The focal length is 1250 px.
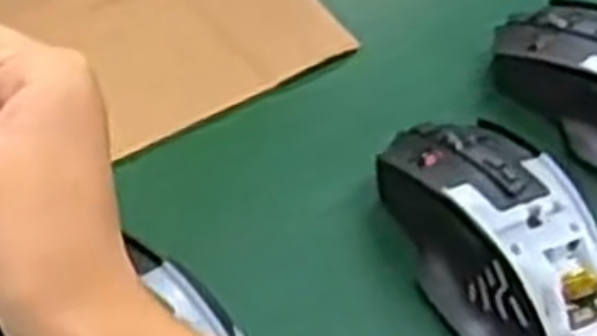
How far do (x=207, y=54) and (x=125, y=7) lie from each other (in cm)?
4.7

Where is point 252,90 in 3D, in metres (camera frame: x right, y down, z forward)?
(-0.020, -0.033, 0.535)

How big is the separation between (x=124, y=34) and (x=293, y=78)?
3.07 inches

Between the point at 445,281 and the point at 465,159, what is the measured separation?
5.0cm

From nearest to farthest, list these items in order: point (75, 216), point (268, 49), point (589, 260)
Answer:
1. point (75, 216)
2. point (589, 260)
3. point (268, 49)

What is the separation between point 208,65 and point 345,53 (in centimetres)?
6.5

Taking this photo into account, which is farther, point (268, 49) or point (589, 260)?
point (268, 49)

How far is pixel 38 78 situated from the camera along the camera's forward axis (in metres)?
0.35

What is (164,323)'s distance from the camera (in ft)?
1.13

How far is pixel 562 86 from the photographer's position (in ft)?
1.83

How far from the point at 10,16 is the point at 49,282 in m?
0.24

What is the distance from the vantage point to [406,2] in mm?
612

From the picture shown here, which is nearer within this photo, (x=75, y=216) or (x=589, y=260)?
(x=75, y=216)

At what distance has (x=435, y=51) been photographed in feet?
2.02

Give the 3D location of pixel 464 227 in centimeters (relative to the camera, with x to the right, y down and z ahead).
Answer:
(6.2, 2.2, 47.5)

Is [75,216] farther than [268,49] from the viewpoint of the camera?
No

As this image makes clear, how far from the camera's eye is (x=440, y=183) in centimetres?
49.0

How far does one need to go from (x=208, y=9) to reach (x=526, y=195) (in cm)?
17.6

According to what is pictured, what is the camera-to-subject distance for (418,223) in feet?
1.64

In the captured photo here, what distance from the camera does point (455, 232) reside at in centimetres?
47.8

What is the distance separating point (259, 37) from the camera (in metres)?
0.56

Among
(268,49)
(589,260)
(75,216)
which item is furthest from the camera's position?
(268,49)

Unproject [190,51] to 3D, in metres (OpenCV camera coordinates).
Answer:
(-0.048, -0.052, 0.551)
